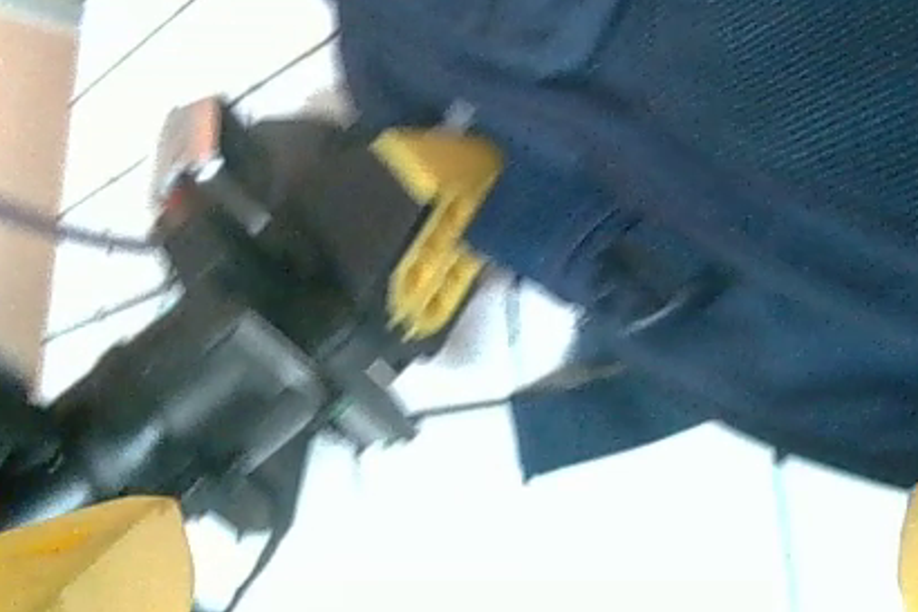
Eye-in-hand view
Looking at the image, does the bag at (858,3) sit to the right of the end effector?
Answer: yes
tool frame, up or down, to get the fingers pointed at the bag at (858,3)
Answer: Up.
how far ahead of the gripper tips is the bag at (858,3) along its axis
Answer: About 0.122 m.
